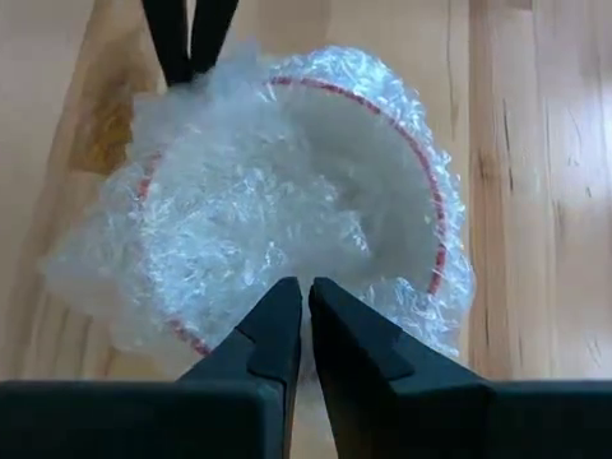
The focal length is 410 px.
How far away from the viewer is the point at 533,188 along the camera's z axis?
22.2 centimetres

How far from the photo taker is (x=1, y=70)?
19.0 centimetres

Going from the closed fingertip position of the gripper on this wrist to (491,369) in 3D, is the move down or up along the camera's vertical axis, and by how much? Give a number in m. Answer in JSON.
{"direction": "down", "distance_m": 0.044}

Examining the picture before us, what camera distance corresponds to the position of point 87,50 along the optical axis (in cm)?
20.3

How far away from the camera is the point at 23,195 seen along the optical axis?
181 millimetres

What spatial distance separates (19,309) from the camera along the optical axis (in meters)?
0.17

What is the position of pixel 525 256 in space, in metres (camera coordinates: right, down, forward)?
(0.106, 0.013, 0.207)

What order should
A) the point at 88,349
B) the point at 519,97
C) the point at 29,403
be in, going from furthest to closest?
the point at 519,97 > the point at 88,349 > the point at 29,403

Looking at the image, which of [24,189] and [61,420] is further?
[24,189]

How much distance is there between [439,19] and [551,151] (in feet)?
0.33

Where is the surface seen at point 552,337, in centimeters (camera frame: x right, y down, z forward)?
(11.4, 5.0, 19.8)

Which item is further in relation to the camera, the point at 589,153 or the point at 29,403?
the point at 589,153

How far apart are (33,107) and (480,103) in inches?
9.17

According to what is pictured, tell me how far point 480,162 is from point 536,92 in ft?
0.20

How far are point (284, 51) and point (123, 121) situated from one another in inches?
3.71

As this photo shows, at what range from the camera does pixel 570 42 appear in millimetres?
259

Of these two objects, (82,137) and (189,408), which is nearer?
(189,408)

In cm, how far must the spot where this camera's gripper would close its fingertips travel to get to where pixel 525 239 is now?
14.6

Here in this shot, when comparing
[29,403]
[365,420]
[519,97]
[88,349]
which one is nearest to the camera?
[29,403]

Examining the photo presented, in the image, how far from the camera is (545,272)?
0.21 m

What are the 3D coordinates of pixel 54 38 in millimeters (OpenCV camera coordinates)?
(-127, -97, 199)

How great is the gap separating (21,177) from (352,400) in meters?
0.19

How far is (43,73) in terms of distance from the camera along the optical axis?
19.4 centimetres

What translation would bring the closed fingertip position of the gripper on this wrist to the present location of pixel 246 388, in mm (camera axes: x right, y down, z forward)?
(-8, -5, -74)

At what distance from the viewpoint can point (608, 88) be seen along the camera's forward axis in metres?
0.25

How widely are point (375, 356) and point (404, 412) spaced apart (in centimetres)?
1.4

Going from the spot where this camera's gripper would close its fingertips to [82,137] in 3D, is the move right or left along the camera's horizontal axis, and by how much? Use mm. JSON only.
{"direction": "left", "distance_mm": 111}
